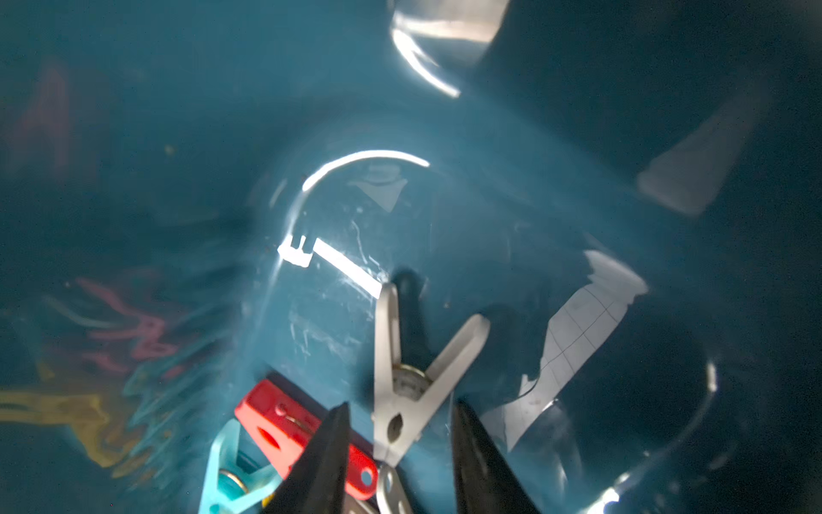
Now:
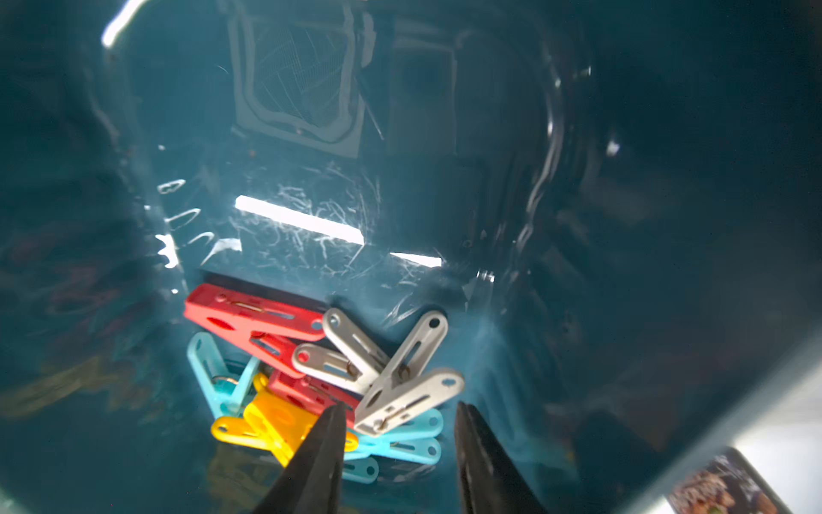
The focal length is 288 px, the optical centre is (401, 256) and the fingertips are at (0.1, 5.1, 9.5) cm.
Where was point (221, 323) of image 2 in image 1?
[269, 437]
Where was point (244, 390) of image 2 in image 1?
[249, 504]
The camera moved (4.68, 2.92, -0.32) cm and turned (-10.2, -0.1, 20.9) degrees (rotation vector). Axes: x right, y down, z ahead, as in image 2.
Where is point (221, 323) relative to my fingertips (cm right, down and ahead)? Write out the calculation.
Match in image 1: (269, 437)
Lens distortion: small
Without the rotation = (269, 437) rotated by (10.2, 0.1, -20.9) degrees = (340, 403)
Disparity in x = 340 - 221 = 119 px
Pixels from centre = 340 - 401 = -61 px
Depth = (focal length × move right - pixels from centre × move ahead) / disparity = (288 × 4.68 - (-61) × (-0.32)) / 119 = (1347.84 - 19.52) / 119 = 1328.32 / 119 = 11.2 cm
Right of the camera ≈ -7.0 cm
Down from the camera ≈ 2.4 cm
From the fingertips = (right, down, depth) - fingertips = (-7.0, 2.4, 11.2) - (0.1, 5.1, 9.5) = (-7.1, -2.7, 1.7) cm
Between the fingers? no
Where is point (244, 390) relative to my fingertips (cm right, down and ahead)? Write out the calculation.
Match in image 1: (249, 504)
Lens distortion: small
Without the rotation = (249, 504) rotated by (10.2, 0.1, -20.9) degrees = (347, 457)
Disparity in x = 347 - 244 = 103 px
Pixels from centre = 347 - 401 = -54 px
Depth = (focal length × move right - pixels from centre × move ahead) / disparity = (288 × 4.68 - (-54) × (-0.32)) / 103 = (1347.84 - 17.28) / 103 = 1330.56 / 103 = 12.9 cm
Right of the camera ≈ -7.0 cm
Down from the camera ≈ 5.6 cm
From the fingertips = (right, down, depth) - fingertips = (-7.0, 5.6, 12.9) - (0.1, 5.1, 9.5) = (-7.1, 0.5, 3.4) cm
Between the fingers? no
